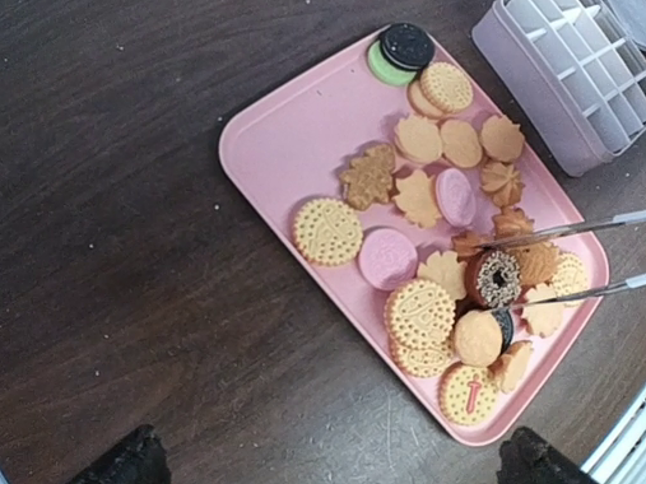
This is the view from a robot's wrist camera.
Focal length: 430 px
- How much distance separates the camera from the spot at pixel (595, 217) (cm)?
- approx. 36.1 centimetres
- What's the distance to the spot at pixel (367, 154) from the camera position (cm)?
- approx. 30.7 centimetres
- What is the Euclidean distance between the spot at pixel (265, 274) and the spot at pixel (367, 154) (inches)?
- approx. 4.4 inches
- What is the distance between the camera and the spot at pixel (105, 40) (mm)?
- approx. 298 millimetres
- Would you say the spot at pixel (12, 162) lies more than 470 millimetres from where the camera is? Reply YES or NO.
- NO
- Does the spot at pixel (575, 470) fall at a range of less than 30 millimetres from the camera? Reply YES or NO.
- NO
